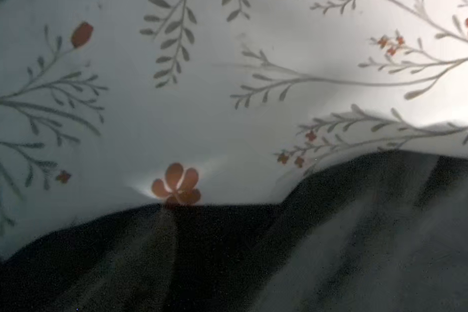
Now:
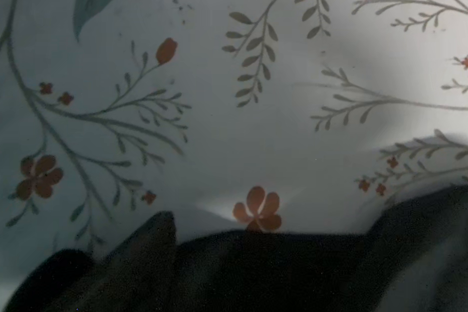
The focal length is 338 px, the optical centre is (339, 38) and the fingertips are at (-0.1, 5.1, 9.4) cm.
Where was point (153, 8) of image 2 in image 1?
out of view
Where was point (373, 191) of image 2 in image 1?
[292, 163]
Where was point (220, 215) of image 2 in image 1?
[138, 192]
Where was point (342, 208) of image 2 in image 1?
[261, 180]
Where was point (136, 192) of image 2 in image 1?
[50, 172]
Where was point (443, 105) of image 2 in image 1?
[360, 82]
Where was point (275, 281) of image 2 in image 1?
[192, 250]
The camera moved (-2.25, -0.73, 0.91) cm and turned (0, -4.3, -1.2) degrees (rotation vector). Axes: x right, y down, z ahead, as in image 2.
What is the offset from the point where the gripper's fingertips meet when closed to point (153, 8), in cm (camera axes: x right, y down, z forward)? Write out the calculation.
In image 1: out of view, so can't triangulate
Depth by eye ≈ 12.1 cm
Right of the camera = (x - centre x) * depth / focal length = (153 - 339) * 12.1 / 338 = -6.7 cm
Down from the camera = (y - centre y) * depth / focal length = (8 - 38) * 12.1 / 338 = -1.1 cm
Offset = (right, down, depth) - fingertips = (-6.7, -1.1, 12.1) - (-0.1, 5.1, 9.4) = (-6.6, -6.2, 2.7) cm
Between the fingers? no
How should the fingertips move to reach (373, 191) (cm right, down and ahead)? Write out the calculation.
In image 1: (292, 163)
Lens distortion: small
Corrected for the turn = (292, 163) rotated by (0, 4.3, 1.2) degrees = (315, 161)
Shift in x = 315 - 373 = -58 px
Pixels from centre = 315 - 339 = -24 px
Depth = (focal length * move right - pixels from centre * move ahead) / shift = (338 * (-2.25) - (-24) * 0.91) / (-58) = (-760.5 - (-21.84)) / (-58) = -738.66 / (-58) = 12.7 cm
Right of the camera ≈ 1.3 cm
Down from the camera ≈ 5.4 cm
Offset = (right, down, depth) - fingertips = (1.3, 5.4, 12.7) - (-0.1, 5.1, 9.4) = (1.4, 0.3, 3.3) cm
Between the fingers? no
